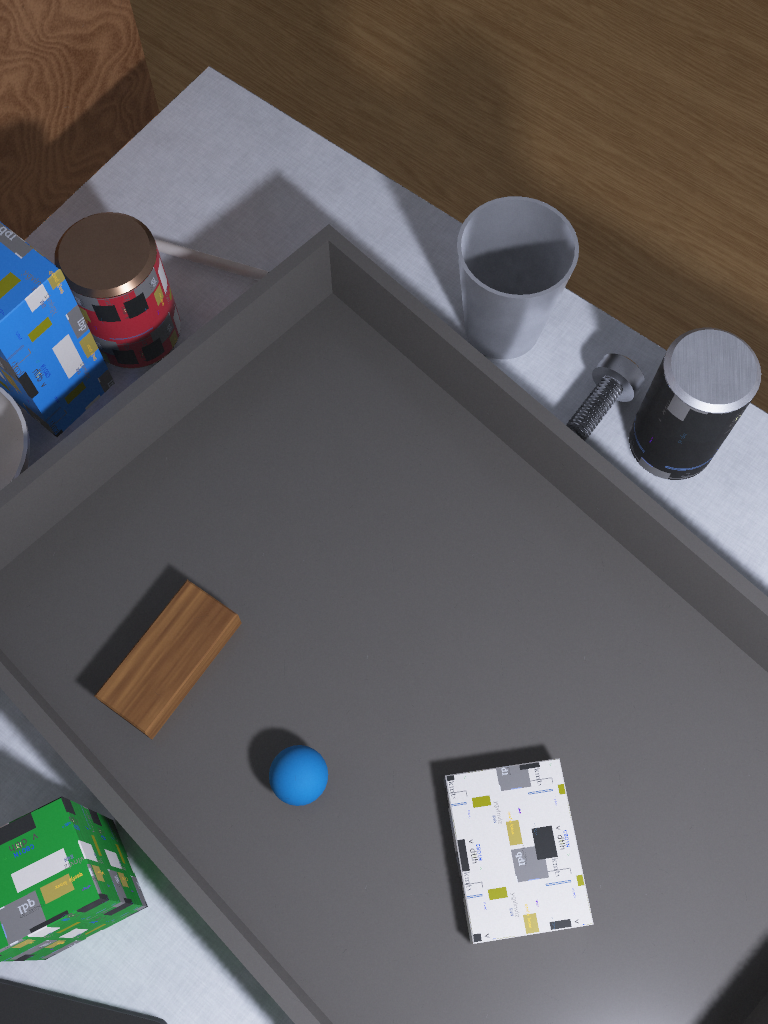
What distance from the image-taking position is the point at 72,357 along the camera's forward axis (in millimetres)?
798

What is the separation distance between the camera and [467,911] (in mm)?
701

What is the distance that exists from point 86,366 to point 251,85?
3.692ft

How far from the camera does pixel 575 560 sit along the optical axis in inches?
31.92

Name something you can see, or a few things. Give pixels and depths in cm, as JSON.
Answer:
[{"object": "cup", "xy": [516, 264], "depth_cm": 86.2}, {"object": "can", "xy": [693, 402], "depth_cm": 72.9}]

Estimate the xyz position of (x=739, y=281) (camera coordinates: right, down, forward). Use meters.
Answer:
(0.536, -0.348, 1.641)

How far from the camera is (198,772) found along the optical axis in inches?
29.64

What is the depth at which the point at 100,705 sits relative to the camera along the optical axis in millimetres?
770

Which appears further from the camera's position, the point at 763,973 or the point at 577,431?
the point at 577,431

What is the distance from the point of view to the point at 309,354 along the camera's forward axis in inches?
34.47

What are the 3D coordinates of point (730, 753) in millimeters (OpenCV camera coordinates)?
(242, 168, 758)

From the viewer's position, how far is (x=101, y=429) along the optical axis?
0.775 m

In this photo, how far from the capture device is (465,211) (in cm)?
168.7

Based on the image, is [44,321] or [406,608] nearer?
[44,321]

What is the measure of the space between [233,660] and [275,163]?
44.4 centimetres

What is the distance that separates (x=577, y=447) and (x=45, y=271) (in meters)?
0.381

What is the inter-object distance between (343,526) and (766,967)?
0.415 meters

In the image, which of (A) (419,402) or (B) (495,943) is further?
(A) (419,402)
